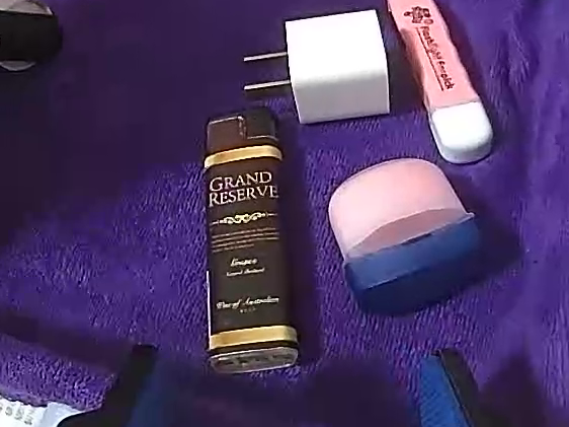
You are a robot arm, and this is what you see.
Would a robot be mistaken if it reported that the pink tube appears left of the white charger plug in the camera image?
yes

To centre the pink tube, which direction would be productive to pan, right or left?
right

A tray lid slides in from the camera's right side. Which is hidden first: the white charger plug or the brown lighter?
the white charger plug

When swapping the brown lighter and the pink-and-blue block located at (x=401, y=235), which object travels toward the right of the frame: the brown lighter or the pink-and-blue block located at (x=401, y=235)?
the brown lighter

